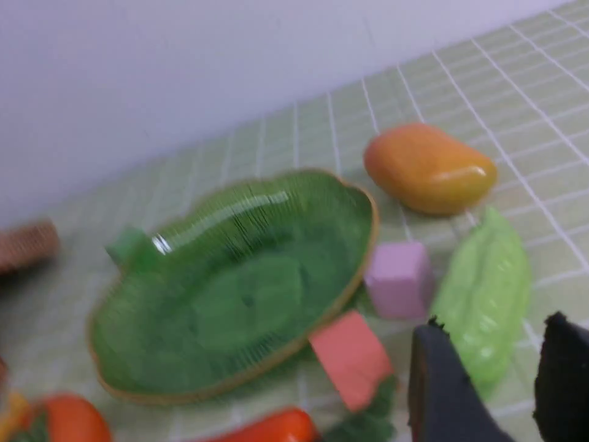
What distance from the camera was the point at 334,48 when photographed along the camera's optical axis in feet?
2.42

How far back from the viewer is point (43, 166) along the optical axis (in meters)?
0.82

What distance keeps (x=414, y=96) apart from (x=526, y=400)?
0.43 metres

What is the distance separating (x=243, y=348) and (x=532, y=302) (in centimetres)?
19.9

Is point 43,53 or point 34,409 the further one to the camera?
point 43,53

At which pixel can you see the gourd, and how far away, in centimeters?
(485, 294), 29.8 centimeters

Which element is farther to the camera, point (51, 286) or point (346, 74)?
point (346, 74)

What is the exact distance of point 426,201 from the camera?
428 mm

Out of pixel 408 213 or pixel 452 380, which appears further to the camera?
pixel 408 213

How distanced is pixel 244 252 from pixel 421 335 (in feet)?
1.35

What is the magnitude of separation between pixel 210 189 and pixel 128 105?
21.2 centimetres

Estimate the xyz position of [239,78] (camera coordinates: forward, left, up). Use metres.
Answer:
(0.760, 0.075, 0.193)

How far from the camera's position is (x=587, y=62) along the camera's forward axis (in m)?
0.56

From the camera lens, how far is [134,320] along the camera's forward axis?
18.28 inches

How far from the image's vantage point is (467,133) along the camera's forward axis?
533 millimetres

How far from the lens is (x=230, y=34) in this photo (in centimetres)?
72.5

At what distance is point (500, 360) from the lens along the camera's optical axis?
285 millimetres

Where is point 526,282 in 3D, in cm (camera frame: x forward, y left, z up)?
(32.0, -13.1, -3.5)
